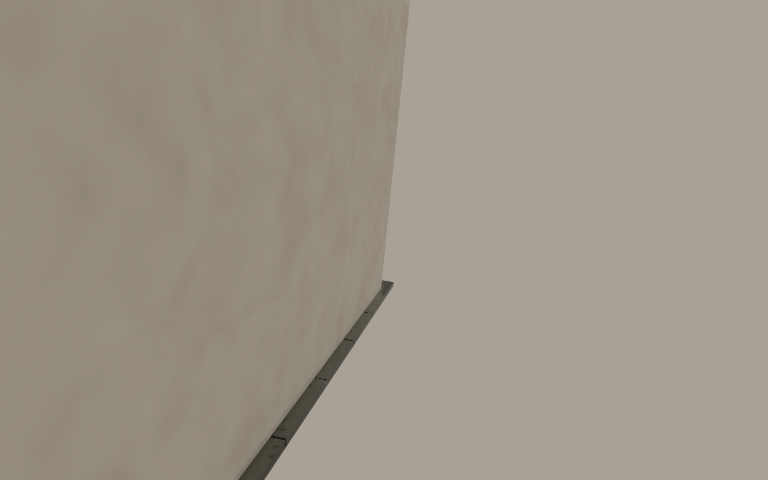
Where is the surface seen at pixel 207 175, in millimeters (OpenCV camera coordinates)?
(-555, -203, 1365)

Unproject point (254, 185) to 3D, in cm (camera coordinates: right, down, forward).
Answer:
(-49.6, -20.9, 166.3)

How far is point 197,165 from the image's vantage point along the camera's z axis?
131.0 centimetres

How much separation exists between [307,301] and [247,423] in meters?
0.720

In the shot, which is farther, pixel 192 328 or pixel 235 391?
pixel 235 391

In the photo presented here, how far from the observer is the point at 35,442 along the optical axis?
0.913 metres

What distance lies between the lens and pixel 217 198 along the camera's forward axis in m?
1.436

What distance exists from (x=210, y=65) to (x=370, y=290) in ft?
9.721

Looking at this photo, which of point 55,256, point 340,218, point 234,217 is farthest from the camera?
point 340,218

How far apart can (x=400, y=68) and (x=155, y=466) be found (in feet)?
11.824

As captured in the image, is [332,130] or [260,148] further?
[332,130]

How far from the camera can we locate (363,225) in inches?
135.70

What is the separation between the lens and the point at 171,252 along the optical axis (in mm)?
1250

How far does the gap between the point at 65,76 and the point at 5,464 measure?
77.7 cm

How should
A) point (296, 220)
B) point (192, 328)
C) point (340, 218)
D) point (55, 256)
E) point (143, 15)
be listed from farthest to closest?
point (340, 218) → point (296, 220) → point (192, 328) → point (143, 15) → point (55, 256)

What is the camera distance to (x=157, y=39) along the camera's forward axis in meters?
1.086

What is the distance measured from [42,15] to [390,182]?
11.643ft

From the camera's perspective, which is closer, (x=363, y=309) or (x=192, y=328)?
(x=192, y=328)

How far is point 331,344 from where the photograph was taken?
9.918 ft

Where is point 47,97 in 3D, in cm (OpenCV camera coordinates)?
(-64.8, -27.4, 83.6)

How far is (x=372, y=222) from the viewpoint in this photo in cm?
374.7

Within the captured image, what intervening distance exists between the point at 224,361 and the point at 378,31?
2.484 meters

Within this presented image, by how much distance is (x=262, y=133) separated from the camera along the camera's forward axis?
166.8cm
